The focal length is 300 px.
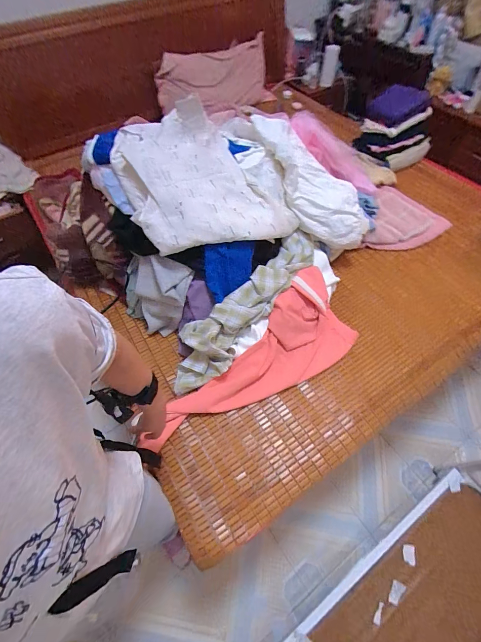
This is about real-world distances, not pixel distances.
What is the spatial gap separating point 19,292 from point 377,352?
3.190 feet

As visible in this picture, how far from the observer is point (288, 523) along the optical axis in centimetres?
112.6

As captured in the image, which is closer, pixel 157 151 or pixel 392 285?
pixel 157 151

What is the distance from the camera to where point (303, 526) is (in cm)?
112.1

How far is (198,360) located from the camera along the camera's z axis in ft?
2.965

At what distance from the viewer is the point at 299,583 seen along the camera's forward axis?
1030mm

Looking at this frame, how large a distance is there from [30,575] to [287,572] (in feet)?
3.683

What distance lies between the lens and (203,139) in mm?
850

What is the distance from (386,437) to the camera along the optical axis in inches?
50.53

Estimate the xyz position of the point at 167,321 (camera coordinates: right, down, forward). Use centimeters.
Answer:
(-23.9, 0.1, 97.7)

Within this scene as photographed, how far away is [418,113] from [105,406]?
184.3 centimetres

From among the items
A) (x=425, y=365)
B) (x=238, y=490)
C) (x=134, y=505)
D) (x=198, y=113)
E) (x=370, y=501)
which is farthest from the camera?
(x=370, y=501)

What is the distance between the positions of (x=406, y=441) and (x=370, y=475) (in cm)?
22.2

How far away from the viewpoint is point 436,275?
1.134 metres

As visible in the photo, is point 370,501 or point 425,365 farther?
point 370,501

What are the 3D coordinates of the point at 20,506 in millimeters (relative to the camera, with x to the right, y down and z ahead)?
(-142, 120, 192)

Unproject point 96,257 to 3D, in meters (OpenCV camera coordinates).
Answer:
(-0.492, -0.216, 1.019)

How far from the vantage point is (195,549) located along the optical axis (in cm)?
69.5

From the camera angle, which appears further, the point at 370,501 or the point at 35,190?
the point at 35,190

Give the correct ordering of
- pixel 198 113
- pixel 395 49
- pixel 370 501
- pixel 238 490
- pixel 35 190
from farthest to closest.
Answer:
pixel 395 49
pixel 35 190
pixel 370 501
pixel 198 113
pixel 238 490

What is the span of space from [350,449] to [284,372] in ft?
0.886

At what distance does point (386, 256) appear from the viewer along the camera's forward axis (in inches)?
46.26

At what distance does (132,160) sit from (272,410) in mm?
805
